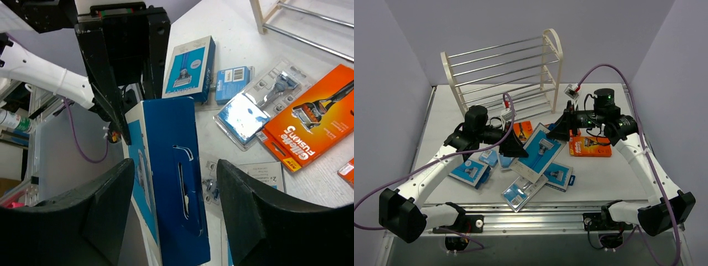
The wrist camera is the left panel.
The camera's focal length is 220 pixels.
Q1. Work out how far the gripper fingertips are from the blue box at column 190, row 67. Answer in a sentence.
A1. The Euclidean distance from the gripper fingertips to the blue box at column 190, row 67 is 42.7 centimeters.

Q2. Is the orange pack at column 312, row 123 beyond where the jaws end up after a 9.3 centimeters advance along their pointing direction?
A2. yes

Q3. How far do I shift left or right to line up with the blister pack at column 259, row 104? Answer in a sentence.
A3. Lining my fingers up with the blister pack at column 259, row 104 takes a sideways move of 17.4 centimeters to the right.

